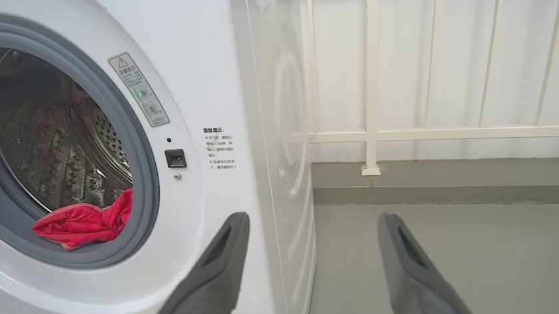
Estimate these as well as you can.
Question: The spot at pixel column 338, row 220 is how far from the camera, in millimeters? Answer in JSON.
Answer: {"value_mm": 997}

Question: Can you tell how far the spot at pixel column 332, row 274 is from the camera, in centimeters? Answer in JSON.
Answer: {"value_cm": 78.1}

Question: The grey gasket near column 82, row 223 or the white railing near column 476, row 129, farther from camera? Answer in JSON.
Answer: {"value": "white railing"}

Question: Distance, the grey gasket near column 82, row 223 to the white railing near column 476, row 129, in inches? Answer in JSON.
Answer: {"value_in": 43.4}

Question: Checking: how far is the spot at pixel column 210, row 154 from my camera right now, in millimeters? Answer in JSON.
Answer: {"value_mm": 345}

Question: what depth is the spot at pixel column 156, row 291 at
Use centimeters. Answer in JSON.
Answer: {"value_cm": 45.7}

